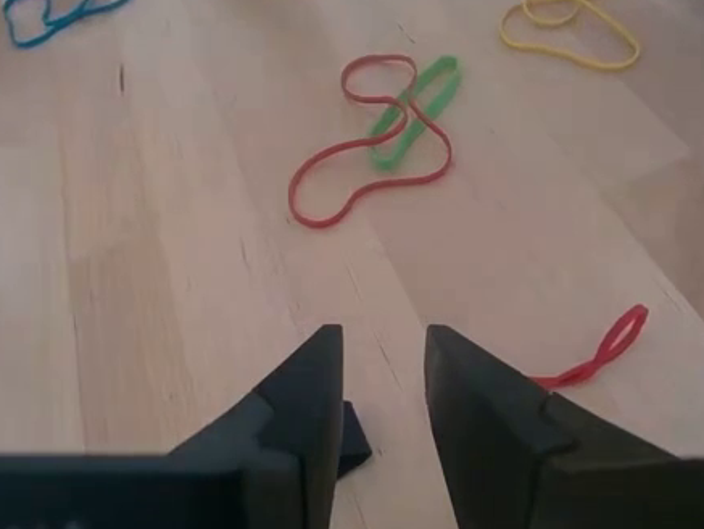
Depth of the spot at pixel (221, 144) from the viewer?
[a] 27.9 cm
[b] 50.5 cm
a
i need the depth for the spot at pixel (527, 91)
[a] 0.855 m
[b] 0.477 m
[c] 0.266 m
c
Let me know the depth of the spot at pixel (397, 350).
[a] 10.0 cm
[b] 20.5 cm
b
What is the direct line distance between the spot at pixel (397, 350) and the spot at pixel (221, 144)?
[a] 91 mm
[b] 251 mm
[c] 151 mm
c
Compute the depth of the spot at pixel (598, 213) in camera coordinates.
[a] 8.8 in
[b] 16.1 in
a
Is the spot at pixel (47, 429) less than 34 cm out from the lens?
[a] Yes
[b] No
a
